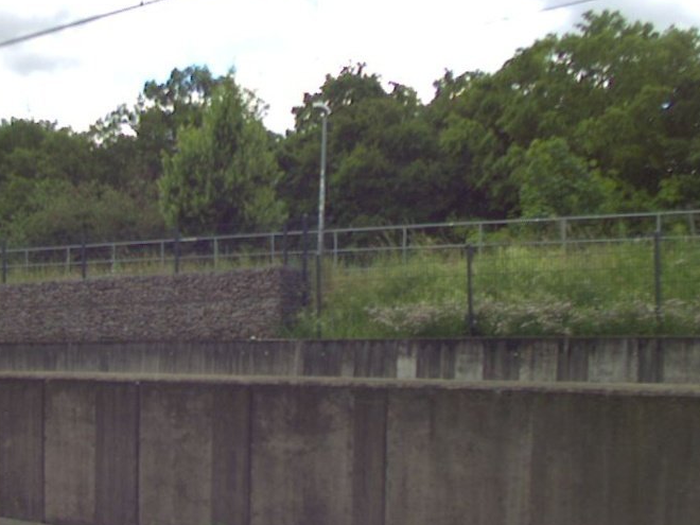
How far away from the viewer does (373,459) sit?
5915mm

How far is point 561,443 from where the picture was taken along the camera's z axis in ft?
17.7

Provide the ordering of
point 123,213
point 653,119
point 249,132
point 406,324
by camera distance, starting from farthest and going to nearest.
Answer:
point 123,213, point 653,119, point 249,132, point 406,324

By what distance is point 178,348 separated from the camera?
701 inches

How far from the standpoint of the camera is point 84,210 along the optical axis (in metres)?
44.2

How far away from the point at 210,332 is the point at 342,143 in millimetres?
30057

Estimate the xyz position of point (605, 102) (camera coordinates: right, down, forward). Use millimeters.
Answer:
(9430, -5910, 44011)

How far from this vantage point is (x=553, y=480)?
5.37 metres

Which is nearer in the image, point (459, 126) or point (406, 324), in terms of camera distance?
point (406, 324)

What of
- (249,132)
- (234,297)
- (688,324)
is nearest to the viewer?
(688,324)

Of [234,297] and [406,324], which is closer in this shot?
[406,324]

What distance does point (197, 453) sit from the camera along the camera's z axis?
6486mm

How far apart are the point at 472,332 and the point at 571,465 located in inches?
406

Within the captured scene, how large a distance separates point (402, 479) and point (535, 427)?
757mm

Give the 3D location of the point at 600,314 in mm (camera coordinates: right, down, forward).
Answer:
(3210, 686, 14935)

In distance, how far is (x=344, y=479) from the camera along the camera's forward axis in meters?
5.97

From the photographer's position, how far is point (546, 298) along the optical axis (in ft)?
51.4

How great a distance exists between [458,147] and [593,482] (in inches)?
1607

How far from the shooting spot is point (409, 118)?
181 feet

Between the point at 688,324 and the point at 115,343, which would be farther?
the point at 115,343

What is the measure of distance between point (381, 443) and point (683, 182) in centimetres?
3801

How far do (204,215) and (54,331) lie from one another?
7674 millimetres

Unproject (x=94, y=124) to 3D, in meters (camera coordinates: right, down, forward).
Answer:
(-12.95, -6.92, 53.01)
